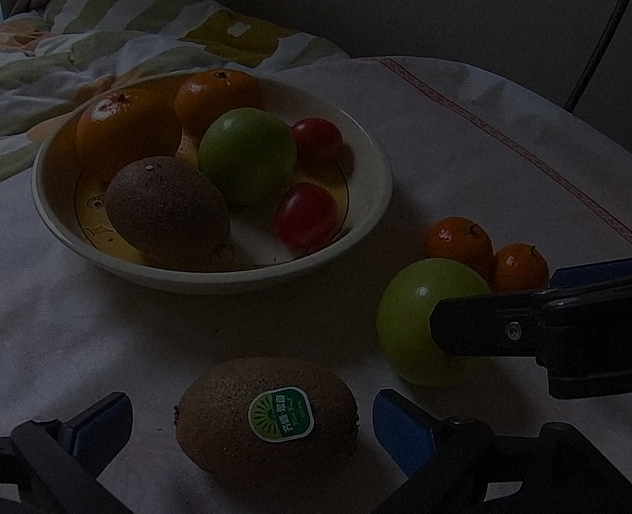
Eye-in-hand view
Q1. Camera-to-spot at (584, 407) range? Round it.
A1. about 0.21 m

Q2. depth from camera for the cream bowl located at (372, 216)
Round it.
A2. about 0.22 m

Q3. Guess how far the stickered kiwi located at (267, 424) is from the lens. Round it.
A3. about 0.14 m

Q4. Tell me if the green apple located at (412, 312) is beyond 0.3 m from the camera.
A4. nope

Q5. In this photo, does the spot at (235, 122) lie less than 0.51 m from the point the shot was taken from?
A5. yep

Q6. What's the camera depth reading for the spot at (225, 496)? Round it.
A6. about 0.15 m

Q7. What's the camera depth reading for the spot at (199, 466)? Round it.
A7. about 0.14 m

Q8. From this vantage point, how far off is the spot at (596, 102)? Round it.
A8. about 0.71 m

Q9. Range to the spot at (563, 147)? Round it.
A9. about 0.37 m

